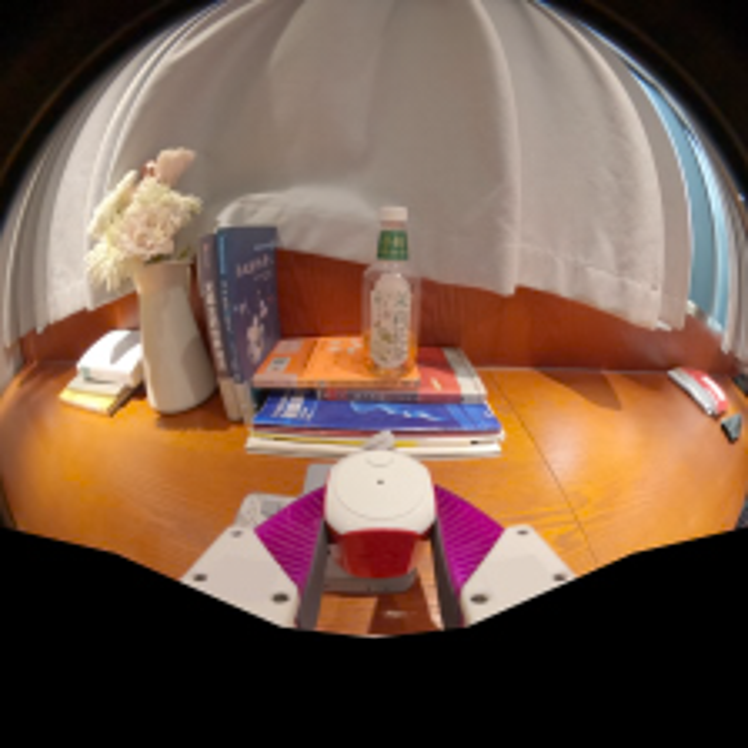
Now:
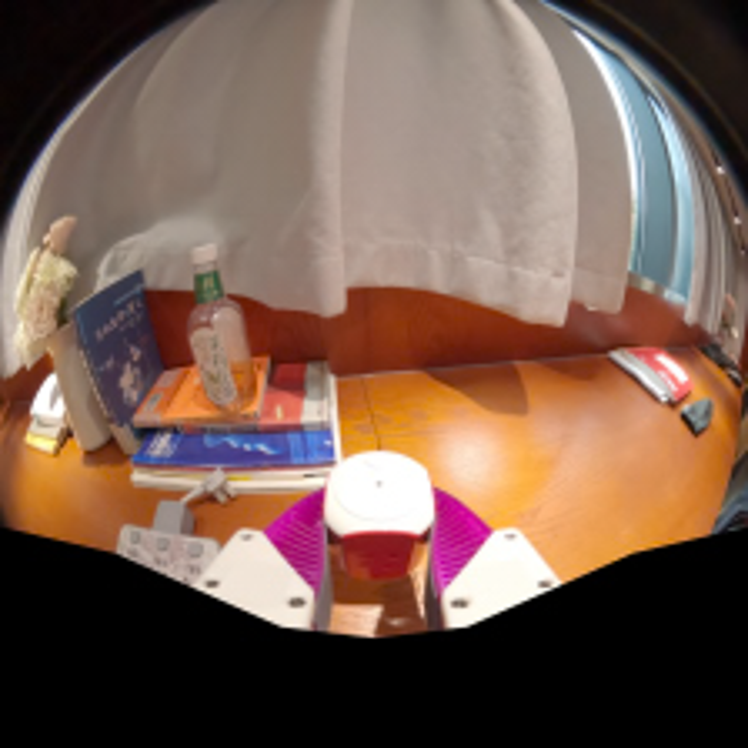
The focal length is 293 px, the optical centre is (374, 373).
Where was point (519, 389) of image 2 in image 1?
[611, 391]
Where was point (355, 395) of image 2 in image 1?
[486, 383]
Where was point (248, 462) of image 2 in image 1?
[415, 426]
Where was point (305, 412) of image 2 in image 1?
[462, 386]
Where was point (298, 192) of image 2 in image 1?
[488, 183]
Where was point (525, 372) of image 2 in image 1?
[613, 379]
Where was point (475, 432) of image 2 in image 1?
[591, 419]
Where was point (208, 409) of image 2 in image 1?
[360, 373]
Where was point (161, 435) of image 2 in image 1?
[289, 400]
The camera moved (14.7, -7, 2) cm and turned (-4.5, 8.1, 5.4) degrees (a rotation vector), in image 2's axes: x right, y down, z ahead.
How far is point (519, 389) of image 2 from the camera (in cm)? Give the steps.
Same point in image 1: (611, 391)
Lens distortion: too large to triangulate
Estimated depth ~ 47.6 cm
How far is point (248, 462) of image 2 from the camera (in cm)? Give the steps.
Same point in image 1: (415, 426)
Lens distortion: too large to triangulate
Estimated depth ~ 30.5 cm
